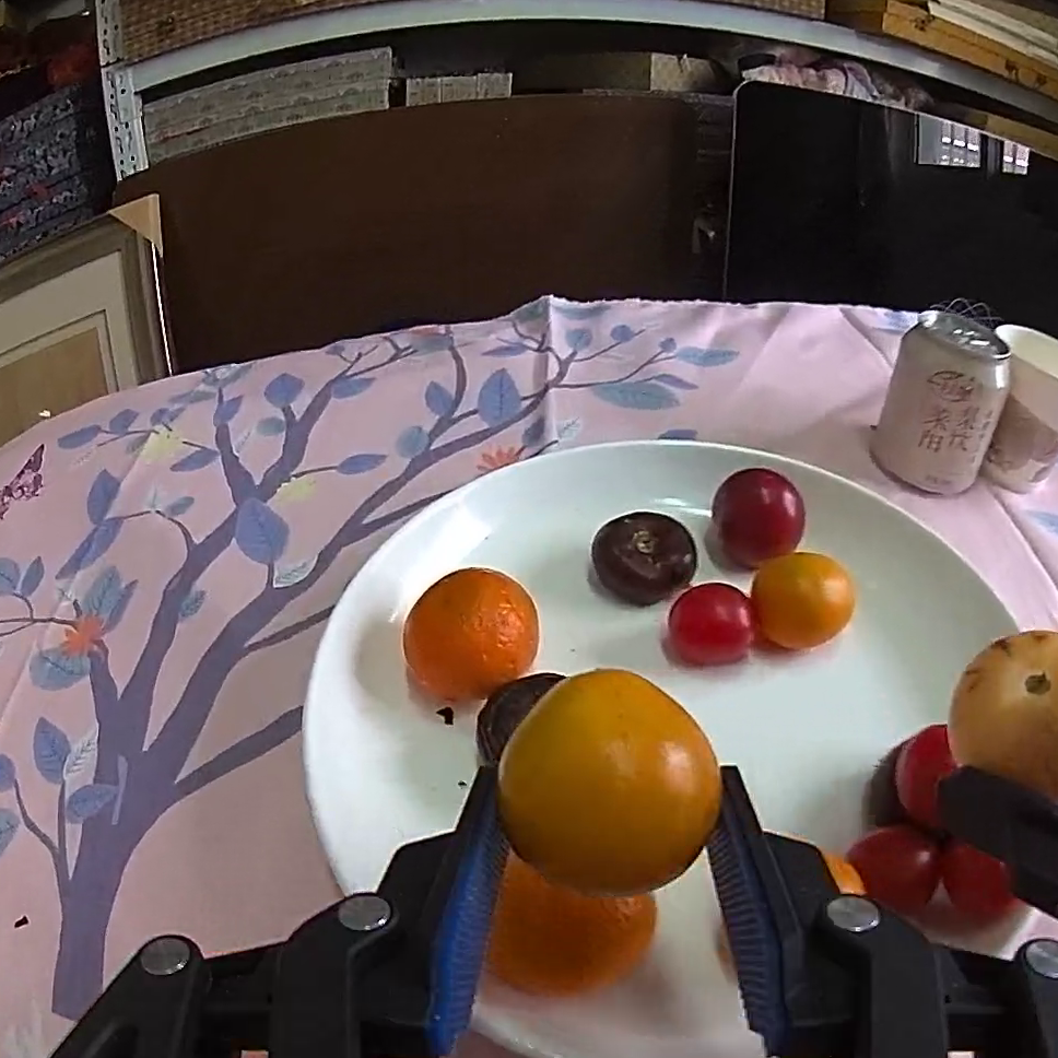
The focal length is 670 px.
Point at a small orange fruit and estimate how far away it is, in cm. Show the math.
Position in the image: (800, 595)
Endpoints: (790, 553), (817, 645)
Apparent span = sqrt((817 - 790)^2 + (645 - 553)^2) = 96 px
Physical span ≈ 3.5 cm
Depth = focal length * physical span / apparent span = 670 * 3.5 / 96 = 24.4 cm
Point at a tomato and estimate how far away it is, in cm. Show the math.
Position in the image: (709, 629)
Endpoints: (667, 624), (754, 624)
Apparent span = 754 - 667 = 87 px
Physical span ≈ 3.1 cm
Depth = focal length * physical span / apparent span = 670 * 3.1 / 87 = 23.9 cm
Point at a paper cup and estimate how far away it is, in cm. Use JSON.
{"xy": [1055, 383], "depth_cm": 28.3}
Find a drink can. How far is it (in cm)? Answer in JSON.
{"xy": [952, 367], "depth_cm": 28.6}
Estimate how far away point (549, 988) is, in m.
0.143
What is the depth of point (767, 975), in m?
0.071
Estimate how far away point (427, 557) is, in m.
0.247
